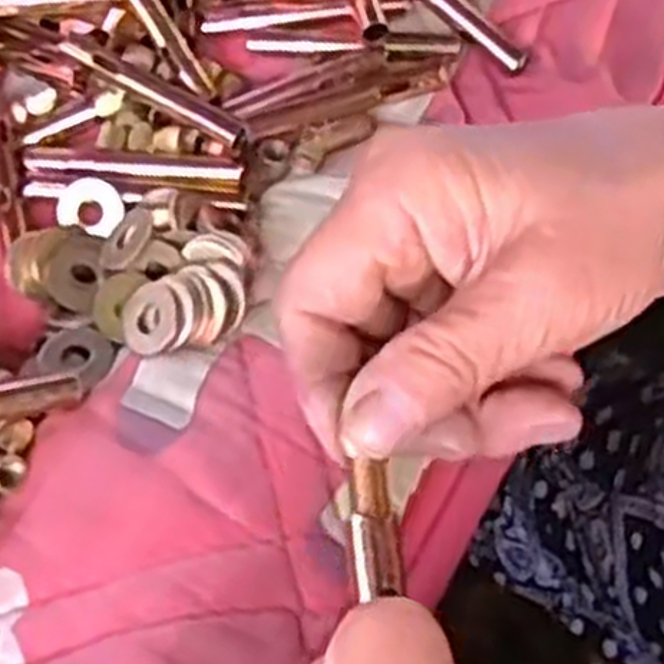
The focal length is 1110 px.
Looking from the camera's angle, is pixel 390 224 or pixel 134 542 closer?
pixel 390 224

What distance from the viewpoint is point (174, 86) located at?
0.42 meters

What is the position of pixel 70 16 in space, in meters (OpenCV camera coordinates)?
(-0.106, -0.128, 0.433)

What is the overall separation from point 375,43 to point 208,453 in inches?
7.13

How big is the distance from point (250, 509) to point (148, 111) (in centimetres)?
17.0

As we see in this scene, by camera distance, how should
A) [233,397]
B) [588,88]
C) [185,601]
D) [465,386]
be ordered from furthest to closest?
[588,88] > [233,397] > [185,601] > [465,386]

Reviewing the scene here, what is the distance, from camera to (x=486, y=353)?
24.1cm

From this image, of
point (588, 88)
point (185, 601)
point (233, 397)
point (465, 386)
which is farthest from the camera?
point (588, 88)

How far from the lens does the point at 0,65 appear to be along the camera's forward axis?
1.454ft

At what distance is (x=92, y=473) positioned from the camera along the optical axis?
0.34m

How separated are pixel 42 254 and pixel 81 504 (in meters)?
0.10

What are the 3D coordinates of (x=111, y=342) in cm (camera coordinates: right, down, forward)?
(-7.6, 0.3, 37.9)

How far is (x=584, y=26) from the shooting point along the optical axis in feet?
1.43

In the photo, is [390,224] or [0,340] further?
[0,340]

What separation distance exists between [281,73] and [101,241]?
0.333 ft

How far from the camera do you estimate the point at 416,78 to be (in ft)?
1.40

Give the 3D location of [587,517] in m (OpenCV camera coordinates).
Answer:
(0.125, 0.089, 0.581)

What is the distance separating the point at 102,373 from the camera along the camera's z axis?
37.3 centimetres

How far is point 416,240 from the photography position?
0.811 feet

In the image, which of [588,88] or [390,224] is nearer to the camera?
[390,224]

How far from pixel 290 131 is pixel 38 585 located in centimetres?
18.6

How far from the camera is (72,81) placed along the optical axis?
1.410ft

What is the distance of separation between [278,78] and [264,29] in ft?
0.08
